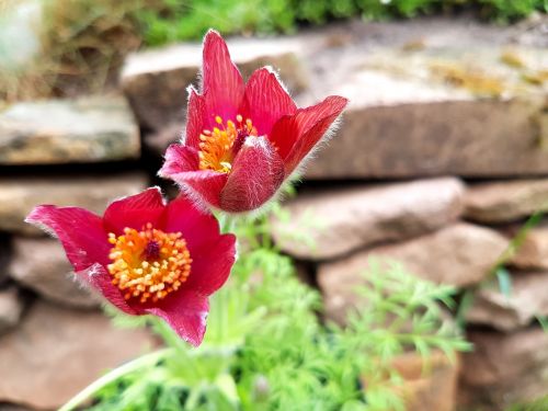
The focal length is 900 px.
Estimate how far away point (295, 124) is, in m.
0.26
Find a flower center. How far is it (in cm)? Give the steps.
Pixel: (148, 262)
Edges: (112, 261), (190, 264)
Size in pixels = sqrt((190 - 112)**2 + (264 - 261)**2) = 78 px
Physical size ~ 2.3 cm
Distance = focal length * physical size / size in pixels = 900 * 2.3 / 78 = 26.5 cm
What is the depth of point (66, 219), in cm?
26.3
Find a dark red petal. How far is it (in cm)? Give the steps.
Pixel: (219, 80)
Edges: (214, 31), (225, 120)
Size in pixels = sqrt((225 - 214)**2 + (120 - 31)**2) = 90 px
Physical size ~ 2.7 cm
Distance = focal length * physical size / size in pixels = 900 * 2.7 / 90 = 27.0 cm
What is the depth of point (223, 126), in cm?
26.8
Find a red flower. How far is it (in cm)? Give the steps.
Pixel: (147, 257)
Edges: (33, 210), (221, 283)
Size in pixels = sqrt((221 - 33)**2 + (283 - 210)**2) = 202 px
Physical size ~ 6.0 cm
Distance = focal length * physical size / size in pixels = 900 * 6.0 / 202 = 26.7 cm
